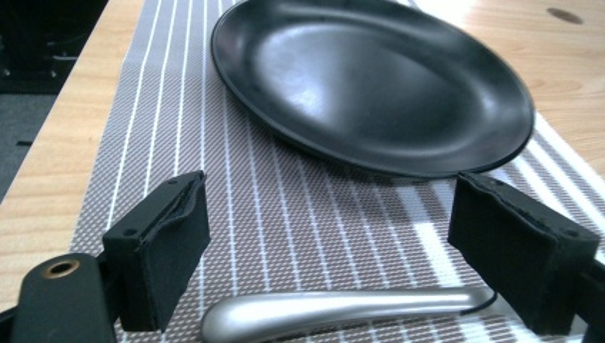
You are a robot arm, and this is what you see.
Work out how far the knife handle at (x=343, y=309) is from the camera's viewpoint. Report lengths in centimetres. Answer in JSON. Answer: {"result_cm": 11.8}
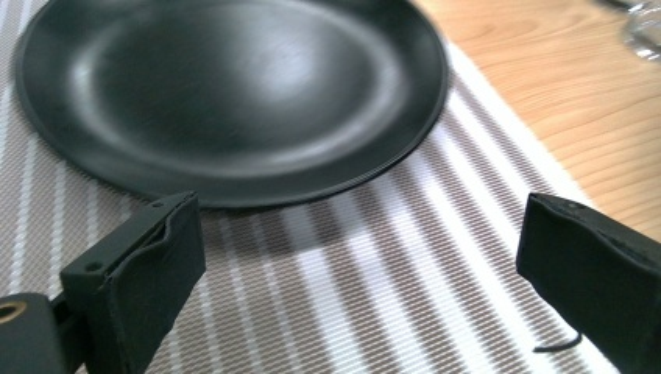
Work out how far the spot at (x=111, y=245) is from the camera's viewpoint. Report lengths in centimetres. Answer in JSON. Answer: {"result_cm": 6.3}
